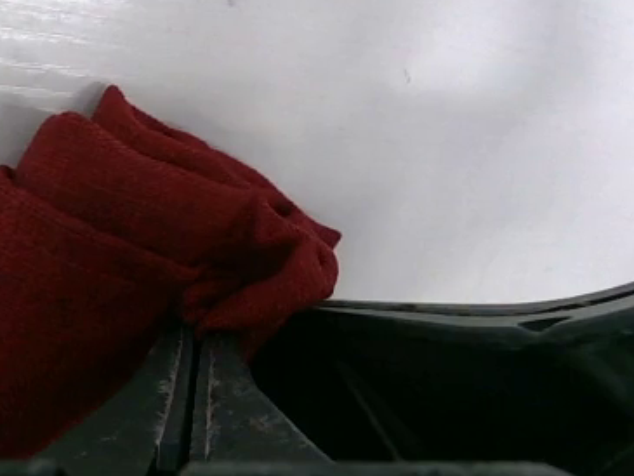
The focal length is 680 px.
(1) Can you tell how far the napkin at (103, 277) is from the camera, in mm? Just the number.
Solution: 125
(2) Tell me which of point (150, 112) and point (490, 115) is more distant from the lens.
Solution: point (490, 115)
(3) What's the camera depth reading for point (525, 330), in mm? Just the number.
Solution: 121
(4) Depth of point (334, 152) from the viewer, in mm? Just the number.
Solution: 181
(5) Compute the depth of point (627, 428) in camera coordinates. Measure in mm. Just the number.
Solution: 107
